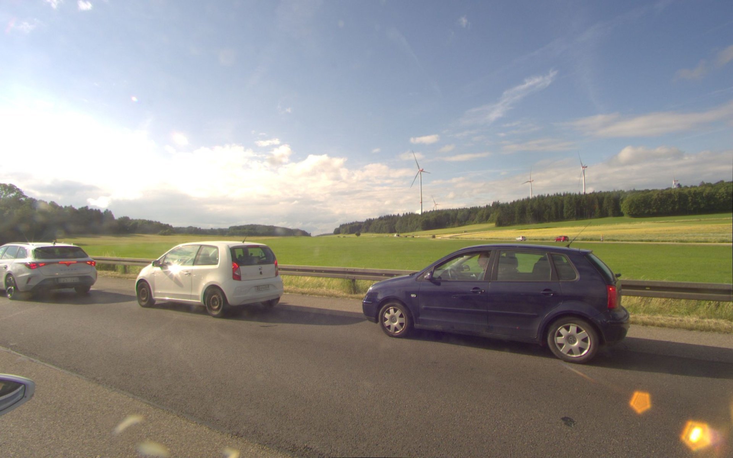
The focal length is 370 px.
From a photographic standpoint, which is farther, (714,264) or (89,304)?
(714,264)

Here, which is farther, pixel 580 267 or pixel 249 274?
pixel 249 274

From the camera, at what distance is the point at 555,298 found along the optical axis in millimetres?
4706

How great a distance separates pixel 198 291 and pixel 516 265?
603 centimetres

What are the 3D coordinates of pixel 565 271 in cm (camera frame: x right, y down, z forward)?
(260, 45, 490)

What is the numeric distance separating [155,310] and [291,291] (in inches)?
146

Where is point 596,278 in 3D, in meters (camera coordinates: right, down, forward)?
(2.80, 0.50, 4.57)

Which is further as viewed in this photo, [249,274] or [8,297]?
[8,297]

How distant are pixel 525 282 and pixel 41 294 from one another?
1226 centimetres

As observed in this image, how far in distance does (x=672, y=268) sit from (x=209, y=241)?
38.1m

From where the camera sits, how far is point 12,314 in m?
7.51

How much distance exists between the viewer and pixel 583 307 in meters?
4.55

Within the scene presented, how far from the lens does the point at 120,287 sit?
12.1 meters

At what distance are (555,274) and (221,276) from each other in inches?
230

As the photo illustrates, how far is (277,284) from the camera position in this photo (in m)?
8.19

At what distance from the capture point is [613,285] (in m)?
4.52

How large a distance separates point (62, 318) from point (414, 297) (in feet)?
22.1

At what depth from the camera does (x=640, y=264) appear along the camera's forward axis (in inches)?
1434

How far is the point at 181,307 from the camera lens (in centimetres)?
835

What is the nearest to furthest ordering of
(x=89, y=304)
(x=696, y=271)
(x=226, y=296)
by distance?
(x=226, y=296)
(x=89, y=304)
(x=696, y=271)

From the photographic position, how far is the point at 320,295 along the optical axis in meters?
10.3

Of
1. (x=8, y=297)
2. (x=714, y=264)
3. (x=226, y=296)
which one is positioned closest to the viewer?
(x=226, y=296)

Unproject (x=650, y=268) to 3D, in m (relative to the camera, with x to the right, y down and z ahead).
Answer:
(25.26, 2.74, 33.41)
